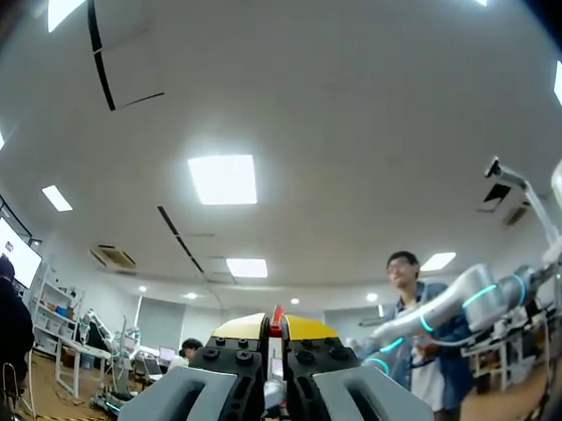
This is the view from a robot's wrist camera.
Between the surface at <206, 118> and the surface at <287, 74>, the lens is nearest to the surface at <287, 74>.
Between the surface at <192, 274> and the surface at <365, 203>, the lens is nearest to the surface at <365, 203>.
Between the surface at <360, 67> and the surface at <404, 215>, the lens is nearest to the surface at <360, 67>.
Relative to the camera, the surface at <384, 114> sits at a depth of 4.6ft.
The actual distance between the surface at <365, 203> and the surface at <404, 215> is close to 2.1ft.
